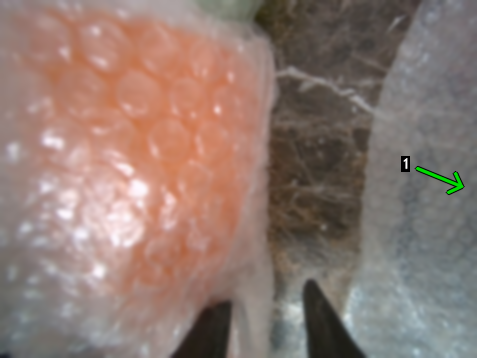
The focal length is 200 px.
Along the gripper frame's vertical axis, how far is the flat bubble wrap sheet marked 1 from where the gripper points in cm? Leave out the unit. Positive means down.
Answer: -2.1
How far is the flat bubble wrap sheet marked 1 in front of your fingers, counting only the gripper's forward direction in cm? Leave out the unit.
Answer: 6.0
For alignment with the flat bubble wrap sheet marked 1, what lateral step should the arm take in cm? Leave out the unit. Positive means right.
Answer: +13.4
